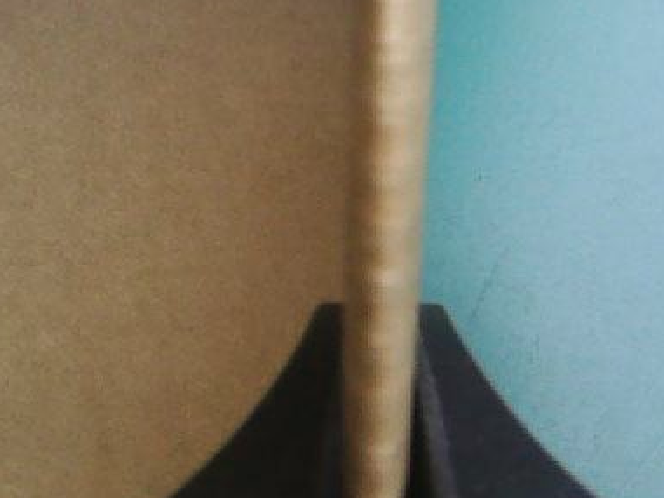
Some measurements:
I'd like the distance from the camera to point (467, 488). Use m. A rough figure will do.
About 0.08 m.
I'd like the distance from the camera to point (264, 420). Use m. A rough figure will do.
About 0.09 m.
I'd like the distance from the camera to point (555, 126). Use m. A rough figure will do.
About 0.37 m.
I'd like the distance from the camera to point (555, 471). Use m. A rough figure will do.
About 0.08 m.
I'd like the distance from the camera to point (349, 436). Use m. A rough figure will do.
About 0.09 m.
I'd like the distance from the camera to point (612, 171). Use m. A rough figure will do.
About 0.36 m.
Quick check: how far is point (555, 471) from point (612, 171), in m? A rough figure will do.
Straight line: 0.30 m.
